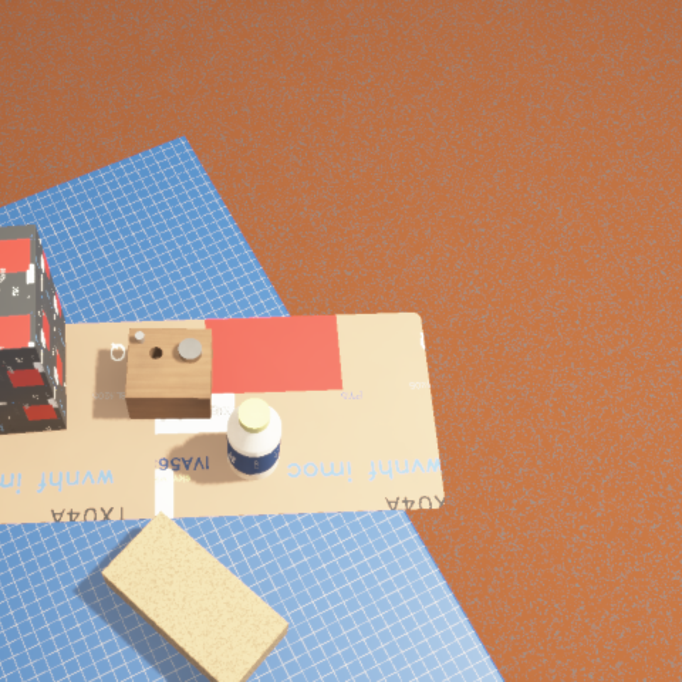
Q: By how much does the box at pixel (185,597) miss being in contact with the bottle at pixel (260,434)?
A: 3.4 inches
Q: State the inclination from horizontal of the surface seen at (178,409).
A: 90 deg
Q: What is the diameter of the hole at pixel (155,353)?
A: 0.6 inches
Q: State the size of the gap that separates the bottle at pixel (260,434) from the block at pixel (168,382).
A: 1.3 inches
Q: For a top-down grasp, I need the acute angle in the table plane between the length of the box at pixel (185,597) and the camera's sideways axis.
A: 39 deg
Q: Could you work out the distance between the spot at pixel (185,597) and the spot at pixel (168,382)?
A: 8.4 inches
